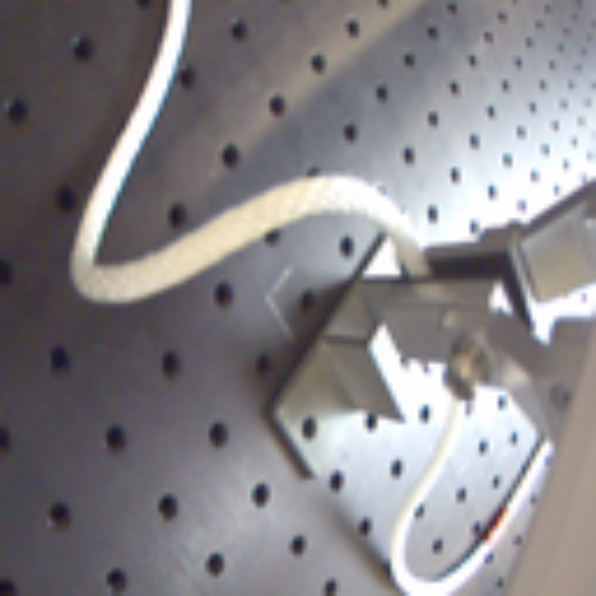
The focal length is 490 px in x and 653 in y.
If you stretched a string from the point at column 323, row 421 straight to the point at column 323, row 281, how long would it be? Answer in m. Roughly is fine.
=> 0.04 m
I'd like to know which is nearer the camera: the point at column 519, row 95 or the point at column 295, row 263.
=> The point at column 295, row 263
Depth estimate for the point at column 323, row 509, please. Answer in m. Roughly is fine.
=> 0.19 m
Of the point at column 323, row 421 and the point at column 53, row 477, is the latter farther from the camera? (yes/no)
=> No
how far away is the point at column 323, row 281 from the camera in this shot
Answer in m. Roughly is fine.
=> 0.18 m
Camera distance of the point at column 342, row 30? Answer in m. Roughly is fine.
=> 0.19 m
